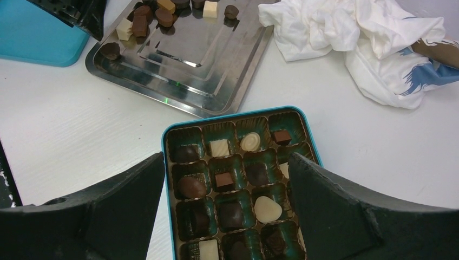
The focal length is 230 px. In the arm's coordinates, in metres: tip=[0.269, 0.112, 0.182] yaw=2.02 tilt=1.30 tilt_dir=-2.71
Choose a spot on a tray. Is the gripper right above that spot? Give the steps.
Tray: pixel (188, 67)
Where the gripper would land: (219, 191)
Gap right in the image ≈ -0.053 m
Gap up in the image ≈ 0.205 m
Image right, in the arm's axes = (cos(yaw), sin(yaw)) = (cos(2.02), sin(2.02)) = (-0.434, 0.901)
Image up, in the arm's axes = (-sin(yaw), cos(yaw)) = (-0.901, -0.434)
Move = gap right · image right + gap up · image up = -0.053 · (-0.434, 0.901) + 0.205 · (-0.901, -0.434) = (-0.162, -0.137) m
Goal = tip + move = (0.269, 0.112) + (-0.162, -0.137) = (0.107, -0.025) m
Length of the move = √((-0.162)² + (-0.137)²) = 0.212 m
Lined up (within 0.02 m)? 0.212 ≥ 0.02, so no
